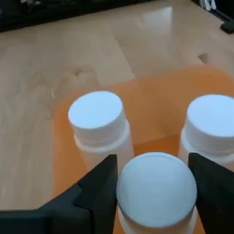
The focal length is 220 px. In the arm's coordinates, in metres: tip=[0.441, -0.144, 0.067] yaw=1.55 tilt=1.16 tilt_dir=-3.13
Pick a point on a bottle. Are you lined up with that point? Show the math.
Bottle: at (156, 190)
Where the gripper would land if lowered vertically: (151, 160)
Gap right in the picture ≈ 0.000 m
Gap up in the picture ≈ -0.023 m
Picture right, in the arm's axes = (cos(yaw), sin(yaw)) = (cos(1.55), sin(1.55)) = (0.021, 1.000)
Picture up, in the arm's axes = (-sin(yaw), cos(yaw)) = (-1.000, 0.021)
Move = gap right * picture right + gap up * picture up = 0.000 * (0.021, 1.000) + (-0.023) * (-1.000, 0.021) = (0.023, 0.000) m
Target = tip + move = (0.441, -0.144) + (0.023, 0.000) = (0.464, -0.144) m
Length of the move = sqrt(0.023^2 + 0.000^2) = 0.023 m
Lined up (within 0.02 m)? 0.023 >= 0.02, so no
